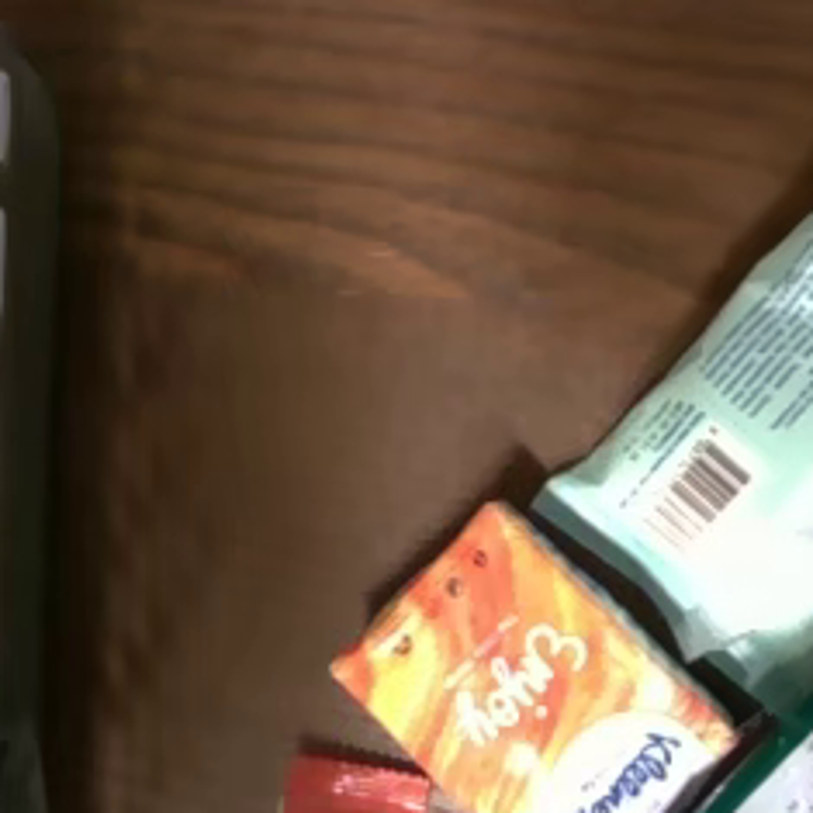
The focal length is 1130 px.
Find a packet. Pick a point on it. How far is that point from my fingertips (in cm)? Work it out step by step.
Where the fingertips would meet: at (447, 767), depth ~ 9.5 cm
Packet: at (555, 724), depth ~ 23.9 cm
Forward = object depth - fingertip depth = 23.9 - 9.5 = 14.4 cm
Right of the fingertips ~ 2.1 cm
Down from the fingertips ~ 4.2 cm
Straight-line distance = sqrt(forward**2 + right**2 + down**2) = sqrt(14.4**2 + 2.1**2 + 4.2**2) = 15.1 cm
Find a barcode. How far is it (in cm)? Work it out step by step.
Position in the image: (707, 486)
Edges: (665, 538), (727, 455)
Size in pixels = sqrt((727 - 665)**2 + (538 - 455)**2) = 104 px
True size ~ 2.3 cm
Distance from the camera = focal length * true size / size in pixels = 1130 * 2.3 / 104 = 25.0 cm
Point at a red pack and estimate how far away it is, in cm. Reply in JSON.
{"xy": [354, 804], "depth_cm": 26.7}
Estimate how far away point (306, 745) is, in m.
0.274
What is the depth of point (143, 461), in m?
0.290
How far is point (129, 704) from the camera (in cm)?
28.1
